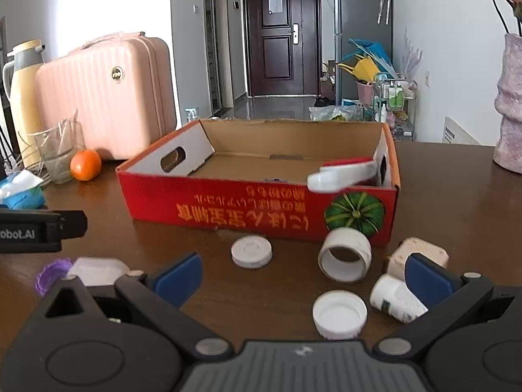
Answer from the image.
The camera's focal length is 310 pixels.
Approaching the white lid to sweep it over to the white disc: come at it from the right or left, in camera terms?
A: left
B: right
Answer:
B
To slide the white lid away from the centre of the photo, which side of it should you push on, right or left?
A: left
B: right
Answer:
A
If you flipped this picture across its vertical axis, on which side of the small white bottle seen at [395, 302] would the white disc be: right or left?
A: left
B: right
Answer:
B
